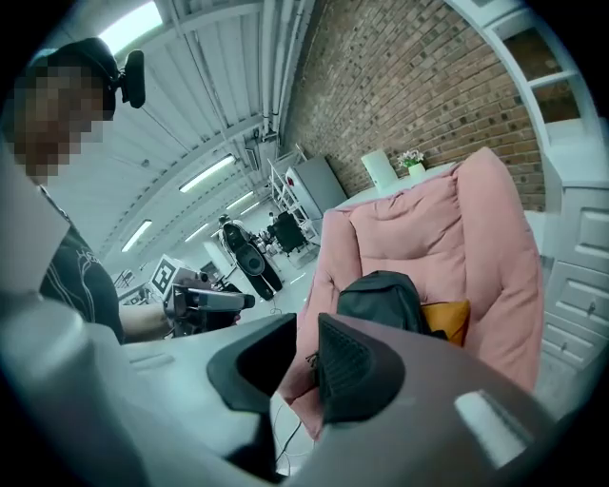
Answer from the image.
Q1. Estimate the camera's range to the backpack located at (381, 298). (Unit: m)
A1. 0.289 m.

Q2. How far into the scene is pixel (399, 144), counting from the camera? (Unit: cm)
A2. 92.3 cm.

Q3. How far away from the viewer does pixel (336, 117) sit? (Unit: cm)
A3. 127.2 cm.

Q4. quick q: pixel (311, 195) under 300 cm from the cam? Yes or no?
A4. Yes.

